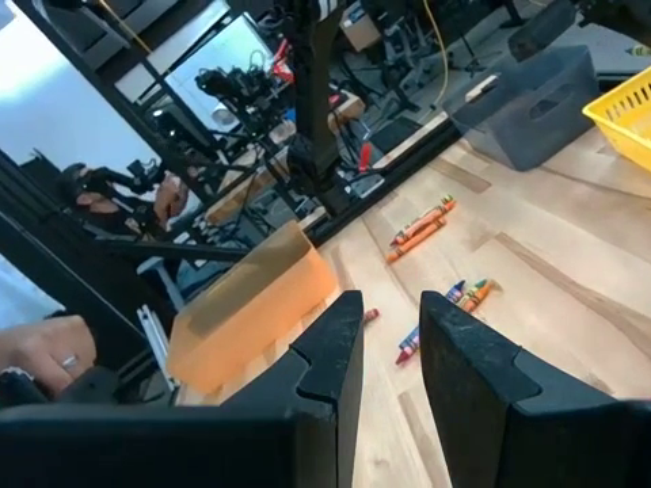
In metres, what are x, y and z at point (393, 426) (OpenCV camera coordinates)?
(0.056, 0.147, 0.352)

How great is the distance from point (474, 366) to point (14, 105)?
11.304 ft

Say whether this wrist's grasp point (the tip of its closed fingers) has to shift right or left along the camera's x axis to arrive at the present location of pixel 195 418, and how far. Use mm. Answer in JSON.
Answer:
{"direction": "left", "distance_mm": 30}

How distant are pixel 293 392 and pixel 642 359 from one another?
0.287 m

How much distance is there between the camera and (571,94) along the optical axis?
18.32 inches

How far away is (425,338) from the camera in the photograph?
97 mm

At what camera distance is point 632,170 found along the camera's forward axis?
0.388 meters

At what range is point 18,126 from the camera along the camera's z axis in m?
2.844

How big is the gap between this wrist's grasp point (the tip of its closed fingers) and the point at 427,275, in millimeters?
384

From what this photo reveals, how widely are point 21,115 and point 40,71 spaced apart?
0.298 meters

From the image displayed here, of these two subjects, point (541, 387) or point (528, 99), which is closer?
point (541, 387)

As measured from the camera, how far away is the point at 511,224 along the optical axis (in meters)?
0.449

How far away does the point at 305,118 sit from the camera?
2.077ft

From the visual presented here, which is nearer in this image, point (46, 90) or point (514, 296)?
point (514, 296)

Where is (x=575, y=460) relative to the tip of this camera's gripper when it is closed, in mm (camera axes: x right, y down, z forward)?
(7, 5, -63)

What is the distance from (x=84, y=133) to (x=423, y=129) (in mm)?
2753

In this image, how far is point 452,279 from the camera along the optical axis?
446 millimetres

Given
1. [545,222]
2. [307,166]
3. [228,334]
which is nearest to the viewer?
[545,222]

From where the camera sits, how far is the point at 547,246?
1.277 feet

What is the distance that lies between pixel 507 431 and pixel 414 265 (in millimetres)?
461

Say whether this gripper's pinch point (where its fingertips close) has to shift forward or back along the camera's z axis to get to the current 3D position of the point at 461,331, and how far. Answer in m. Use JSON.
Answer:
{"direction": "back", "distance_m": 0.027}

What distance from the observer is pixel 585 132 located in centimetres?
48.7

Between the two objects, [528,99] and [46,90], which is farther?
[46,90]

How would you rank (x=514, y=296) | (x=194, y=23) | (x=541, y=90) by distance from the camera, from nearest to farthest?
1. (x=514, y=296)
2. (x=541, y=90)
3. (x=194, y=23)

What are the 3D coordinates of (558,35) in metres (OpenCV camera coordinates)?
(0.162, -0.145, 0.292)

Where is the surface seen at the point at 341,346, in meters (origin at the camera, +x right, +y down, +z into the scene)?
(0.003, 0.017, 0.075)

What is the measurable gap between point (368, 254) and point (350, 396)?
54.7cm
